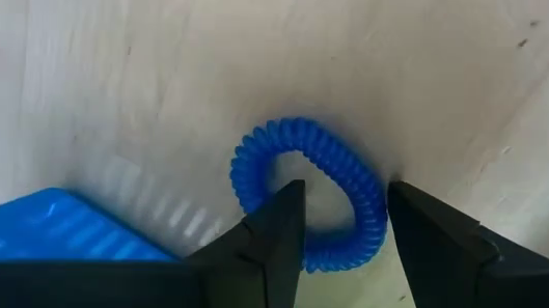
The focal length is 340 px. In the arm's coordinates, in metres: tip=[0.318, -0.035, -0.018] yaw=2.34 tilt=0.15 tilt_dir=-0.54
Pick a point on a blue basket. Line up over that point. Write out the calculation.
Blue basket: pixel (67, 227)
Where the gripper would land: (348, 195)
Error right in the image: about -0.086 m
Error up in the image: about -0.006 m
Image right, in the arm's axes = (cos(yaw), sin(yaw)) = (cos(2.34), sin(2.34)) = (-0.696, 0.718)
Image up, in the arm's axes = (-sin(yaw), cos(yaw)) = (-0.718, -0.696)
Move = error right * image right + error up * image up = -0.086 * (-0.696, 0.718) + (-0.006) * (-0.718, -0.696) = (0.064, -0.058) m
Target = tip + move = (0.318, -0.035) + (0.064, -0.058) = (0.382, -0.093) m
Distance to move = sqrt(0.064^2 + (-0.058)^2) = 0.086 m
Lined up to begin with (within 0.02 m)? 0.086 >= 0.02, so no
